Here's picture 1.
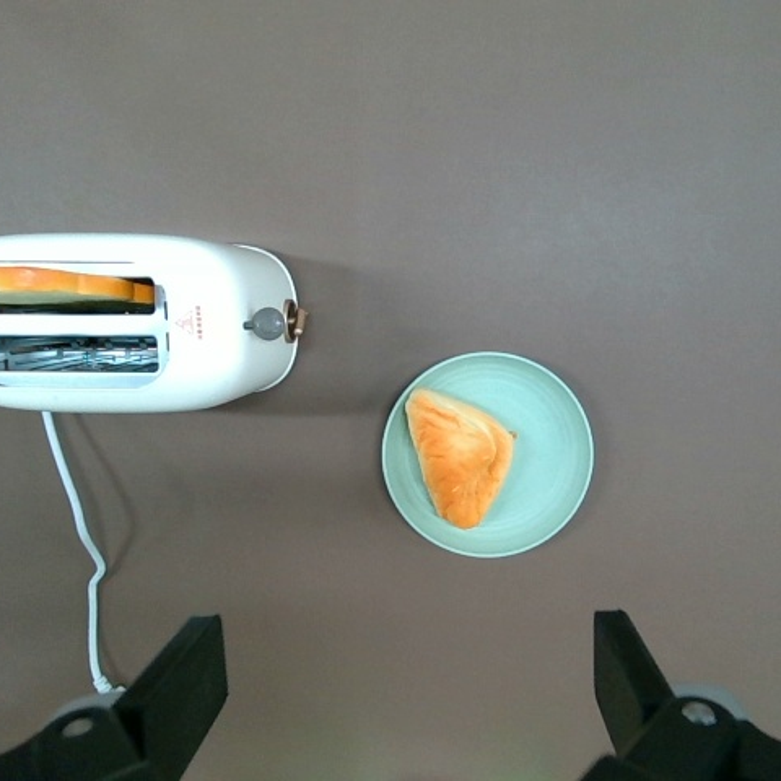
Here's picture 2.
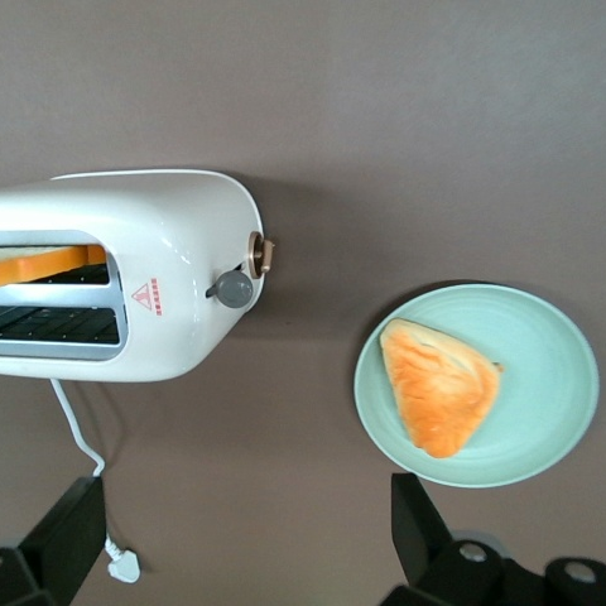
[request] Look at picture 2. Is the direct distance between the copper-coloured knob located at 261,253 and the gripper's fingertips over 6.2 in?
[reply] yes
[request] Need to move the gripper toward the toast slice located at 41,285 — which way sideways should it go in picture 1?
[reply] left
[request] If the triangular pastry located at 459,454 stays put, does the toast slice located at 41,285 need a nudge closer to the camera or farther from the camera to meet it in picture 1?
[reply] farther
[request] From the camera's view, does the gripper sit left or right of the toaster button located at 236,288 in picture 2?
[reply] right
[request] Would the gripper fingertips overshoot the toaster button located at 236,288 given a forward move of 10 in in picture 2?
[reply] yes
